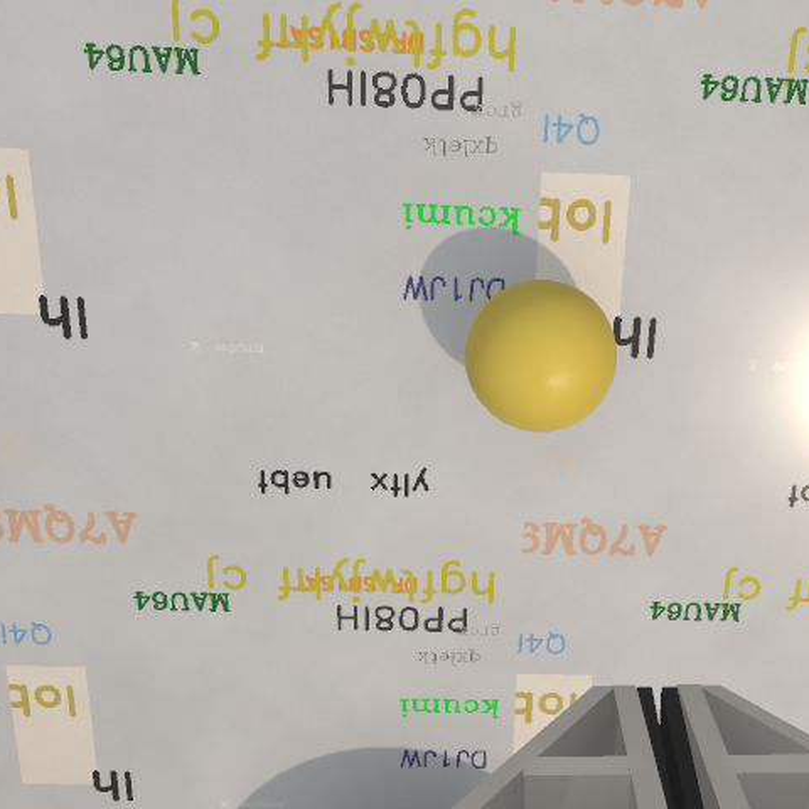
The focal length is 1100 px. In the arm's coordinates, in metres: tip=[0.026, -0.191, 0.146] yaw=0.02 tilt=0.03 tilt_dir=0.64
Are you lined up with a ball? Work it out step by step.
Ball: at (540, 356)
Where the gripper would land: (537, 202)
Error right in the picture ~ -0.001 m
Error up in the picture ~ -0.031 m
Picture right, in the arm's axes = (cos(yaw), sin(yaw)) = (cos(0.02), sin(0.02)) = (1.000, 0.020)
Picture up, in the arm's axes = (-sin(yaw), cos(yaw)) = (-0.020, 1.000)
Move = error right * picture right + error up * picture up = -0.001 * (1.000, 0.020) + (-0.031) * (-0.020, 1.000) = (0.000, -0.031) m
Target = tip + move = (0.026, -0.191) + (0.000, -0.031) = (0.026, -0.222) m
Length of the move = sqrt(0.000**2 + (-0.031)**2) = 0.031 m
Lined up (within 0.02 m)? 0.031 >= 0.02, so no
